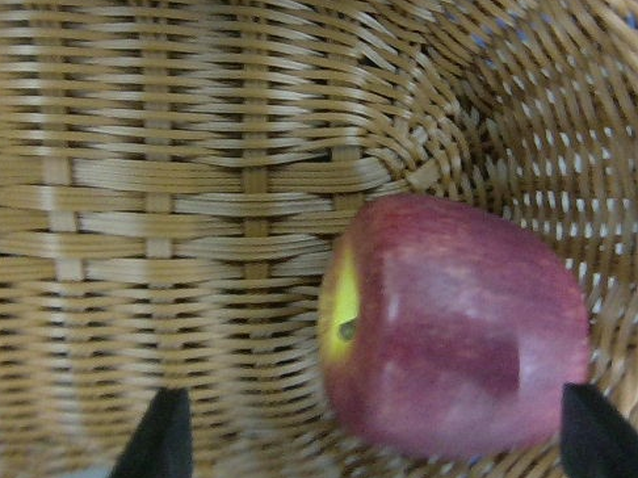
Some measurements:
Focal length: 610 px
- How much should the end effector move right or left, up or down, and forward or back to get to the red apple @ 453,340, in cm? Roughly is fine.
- 2 centimeters to the right; 1 centimeter up; 1 centimeter forward
